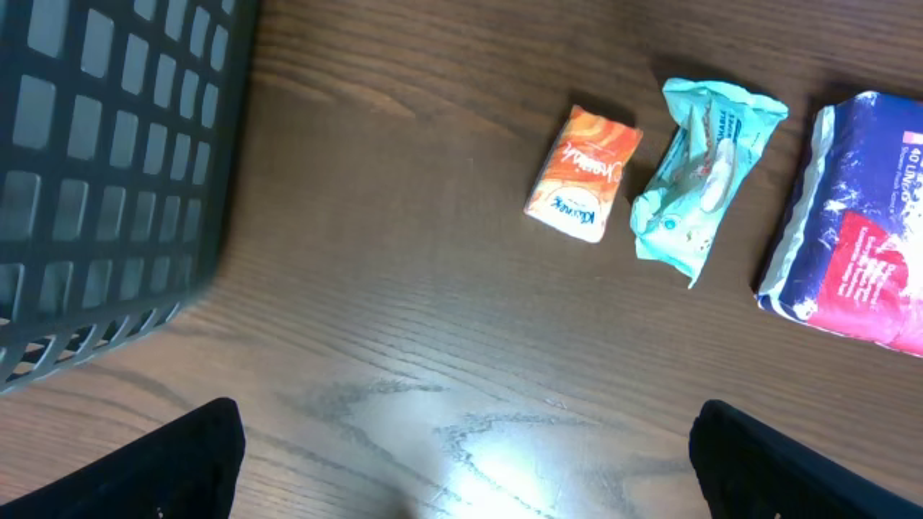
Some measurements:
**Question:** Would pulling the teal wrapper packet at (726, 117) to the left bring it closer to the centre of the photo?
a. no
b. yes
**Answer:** b.

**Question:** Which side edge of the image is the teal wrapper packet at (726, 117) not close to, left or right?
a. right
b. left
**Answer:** b.

